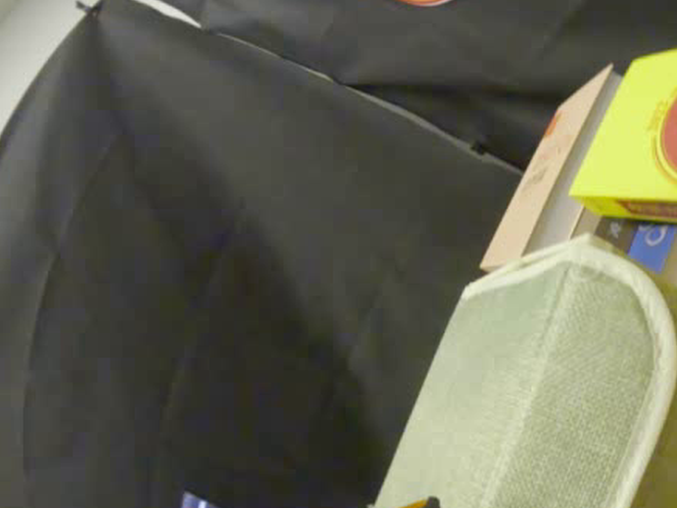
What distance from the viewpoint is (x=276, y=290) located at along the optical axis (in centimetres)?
105.1

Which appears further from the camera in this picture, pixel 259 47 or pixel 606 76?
pixel 259 47

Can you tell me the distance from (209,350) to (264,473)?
0.33 m

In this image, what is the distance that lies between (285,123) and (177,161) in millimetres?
279

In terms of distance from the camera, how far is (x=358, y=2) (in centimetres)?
75.2

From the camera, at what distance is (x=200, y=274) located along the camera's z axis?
1079 mm

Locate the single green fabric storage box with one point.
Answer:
(556, 457)

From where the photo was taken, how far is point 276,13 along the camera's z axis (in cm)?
90.9

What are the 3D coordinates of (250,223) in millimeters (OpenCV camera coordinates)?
(-194, -72, 1055)

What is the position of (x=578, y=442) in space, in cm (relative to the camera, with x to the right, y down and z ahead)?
(6.6, 6.5, 12.5)

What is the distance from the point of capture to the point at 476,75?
73.8cm

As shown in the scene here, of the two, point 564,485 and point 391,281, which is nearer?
point 564,485

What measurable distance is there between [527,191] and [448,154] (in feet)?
1.51

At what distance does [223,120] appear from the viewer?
1058mm

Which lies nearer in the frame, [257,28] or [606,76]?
[606,76]

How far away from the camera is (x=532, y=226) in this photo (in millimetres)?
438

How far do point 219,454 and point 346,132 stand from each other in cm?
84.1

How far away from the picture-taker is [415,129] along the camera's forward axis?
37.71 inches
